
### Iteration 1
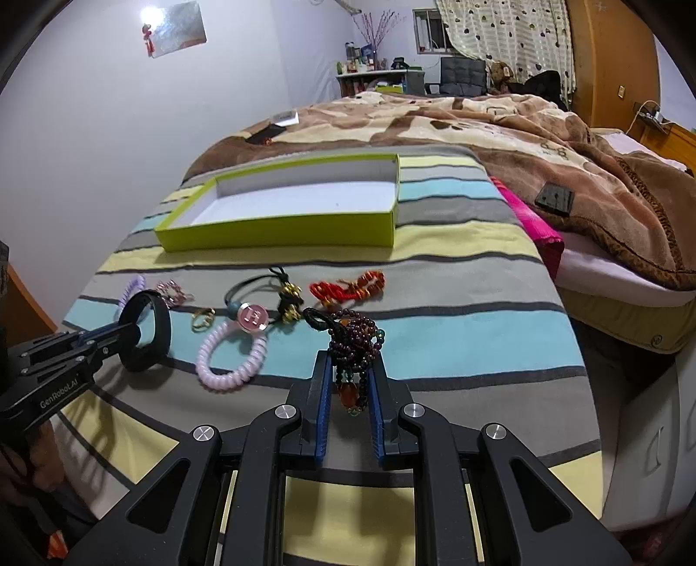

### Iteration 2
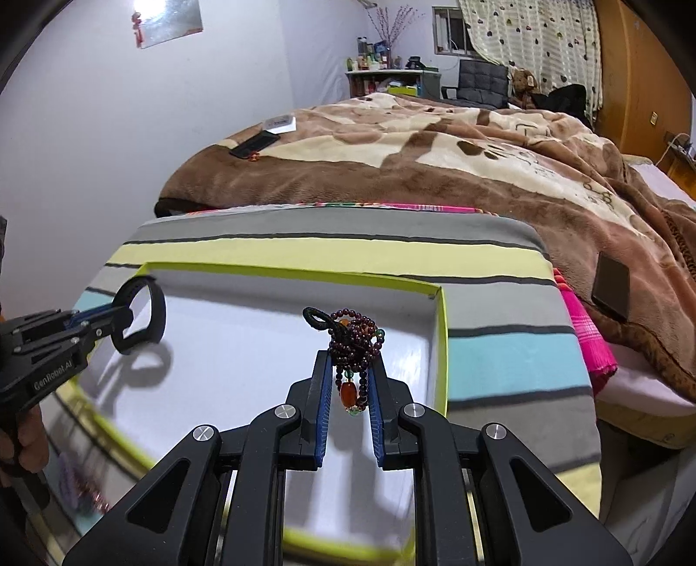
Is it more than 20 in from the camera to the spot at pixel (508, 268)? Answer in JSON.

{"estimate": false}

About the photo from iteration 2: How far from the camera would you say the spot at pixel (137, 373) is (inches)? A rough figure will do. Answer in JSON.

{"estimate_in": 7}

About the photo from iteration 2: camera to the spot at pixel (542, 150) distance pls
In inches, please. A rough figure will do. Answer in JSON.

{"estimate_in": 23}

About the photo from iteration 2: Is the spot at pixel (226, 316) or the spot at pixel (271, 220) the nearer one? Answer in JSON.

{"estimate": "spot at pixel (226, 316)"}

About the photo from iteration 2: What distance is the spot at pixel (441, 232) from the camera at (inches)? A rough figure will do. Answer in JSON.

{"estimate_in": 10}

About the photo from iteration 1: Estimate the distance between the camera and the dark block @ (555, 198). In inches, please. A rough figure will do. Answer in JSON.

{"estimate_in": 15}

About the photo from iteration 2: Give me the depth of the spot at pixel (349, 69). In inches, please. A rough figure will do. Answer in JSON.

{"estimate_in": 70}

